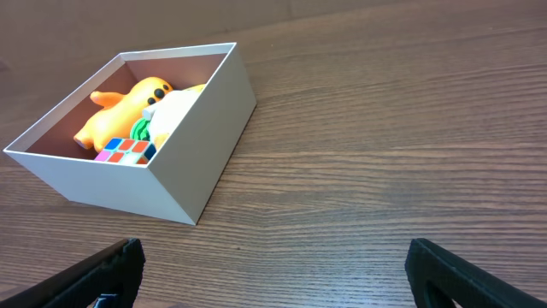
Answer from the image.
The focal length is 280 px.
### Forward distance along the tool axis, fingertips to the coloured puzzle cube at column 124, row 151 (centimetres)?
18.9 centimetres.

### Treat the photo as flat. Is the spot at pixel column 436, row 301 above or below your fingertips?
Below.

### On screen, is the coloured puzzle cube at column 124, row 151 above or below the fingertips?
Above.

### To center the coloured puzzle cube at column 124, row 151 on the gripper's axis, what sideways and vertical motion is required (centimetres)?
Left 15.4 centimetres, down 4.6 centimetres.

